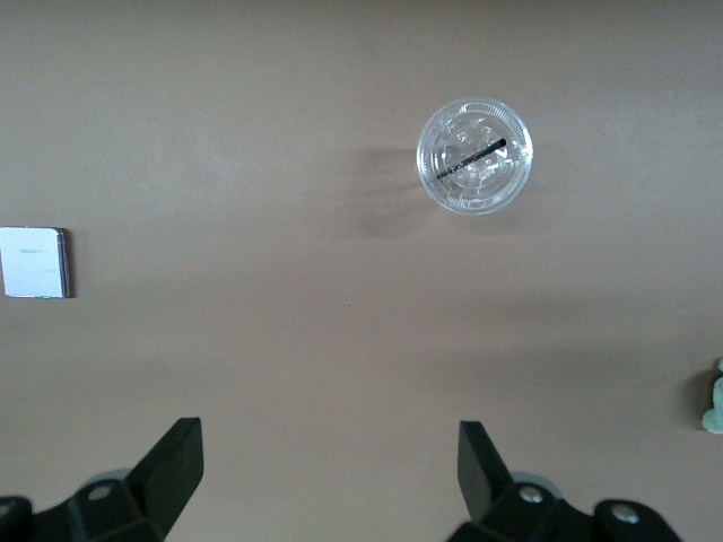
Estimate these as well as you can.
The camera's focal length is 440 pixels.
Give the 3D distance separating the phone @ [33, 262] and the spot at [85, 279]. Use a full sentence.
In the real scene, the phone @ [33, 262] and the spot at [85, 279] are separated by 59 mm, point to point.
Find the depth of the phone @ [33, 262]. Tell me briefly.
The phone @ [33, 262] sits 527 mm from the camera.
Find the depth of the spot at [85, 279]. Use a full sentence.
The spot at [85, 279] lies at roughly 544 mm from the camera.
Estimate how far the spot at [54, 392] lies from the spot at [660, 180] in the physical scene. Use a full sentence.
The distance from the spot at [660, 180] to the spot at [54, 392] is 799 mm.
How far back from the lens is the spot at [54, 392]? Use a full sentence.
The spot at [54, 392] appears at a camera distance of 568 mm.
What distance separates the spot at [395, 250] from the spot at [594, 63]? Use a full sentence.
The actual distance between the spot at [395, 250] and the spot at [594, 63] is close to 308 mm.
Using depth, how far is the spot at [211, 360] from the spot at [342, 286]? Use a full sentence.
The spot at [342, 286] lies at a distance from the spot at [211, 360] of about 194 mm.
